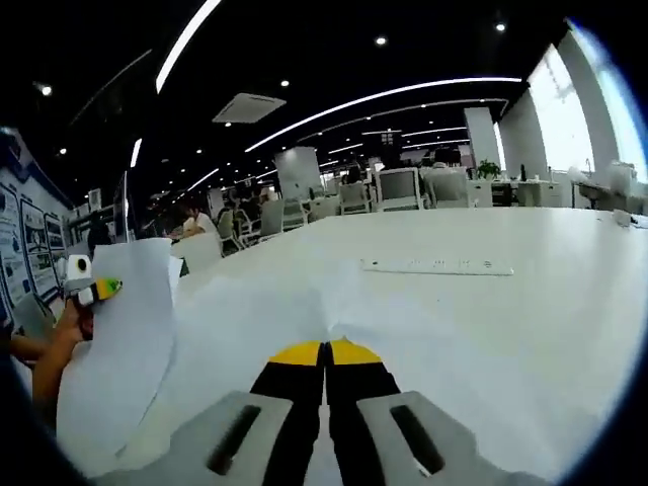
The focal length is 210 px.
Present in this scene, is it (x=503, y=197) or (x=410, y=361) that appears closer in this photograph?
(x=410, y=361)

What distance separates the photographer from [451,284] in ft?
0.803

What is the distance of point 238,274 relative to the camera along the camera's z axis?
0.461 meters

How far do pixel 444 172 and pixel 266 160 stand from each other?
5.368 m

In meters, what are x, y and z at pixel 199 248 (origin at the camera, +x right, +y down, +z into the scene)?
(-1.250, 0.028, 1.888)

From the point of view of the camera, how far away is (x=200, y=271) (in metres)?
0.554

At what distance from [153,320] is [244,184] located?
5204mm

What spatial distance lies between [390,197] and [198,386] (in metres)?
2.180

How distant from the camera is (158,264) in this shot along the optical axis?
0.202m

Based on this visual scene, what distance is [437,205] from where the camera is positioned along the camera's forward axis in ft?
6.703

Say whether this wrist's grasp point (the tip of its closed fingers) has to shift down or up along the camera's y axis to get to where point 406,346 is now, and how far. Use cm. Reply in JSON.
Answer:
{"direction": "down", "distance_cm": 3.5}

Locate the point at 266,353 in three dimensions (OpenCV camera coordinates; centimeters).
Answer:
(-5.9, 11.1, 19.3)

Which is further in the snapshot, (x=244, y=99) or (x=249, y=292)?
(x=244, y=99)

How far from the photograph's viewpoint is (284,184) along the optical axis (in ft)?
18.218

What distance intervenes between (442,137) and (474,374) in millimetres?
6535

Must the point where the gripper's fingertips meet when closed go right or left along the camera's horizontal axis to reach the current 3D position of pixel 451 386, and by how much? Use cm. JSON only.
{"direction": "right", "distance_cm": 8.1}

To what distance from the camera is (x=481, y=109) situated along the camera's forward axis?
335.4cm

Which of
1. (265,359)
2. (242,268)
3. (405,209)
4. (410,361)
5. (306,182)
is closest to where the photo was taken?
(410,361)

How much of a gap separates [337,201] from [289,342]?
12.058ft

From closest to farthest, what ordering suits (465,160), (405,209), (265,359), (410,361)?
(410,361) → (265,359) → (405,209) → (465,160)

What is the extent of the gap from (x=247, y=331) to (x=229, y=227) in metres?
2.595

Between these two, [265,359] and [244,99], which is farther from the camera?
[244,99]

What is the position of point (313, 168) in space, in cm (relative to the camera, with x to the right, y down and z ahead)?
(-30.8, -217.9, 574.0)

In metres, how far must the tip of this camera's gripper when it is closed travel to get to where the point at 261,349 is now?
0.119

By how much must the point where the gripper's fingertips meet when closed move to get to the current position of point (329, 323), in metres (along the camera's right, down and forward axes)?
(-0.005, 0.032, 0.102)

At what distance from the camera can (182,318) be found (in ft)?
0.937

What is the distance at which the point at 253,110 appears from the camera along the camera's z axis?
9.364ft
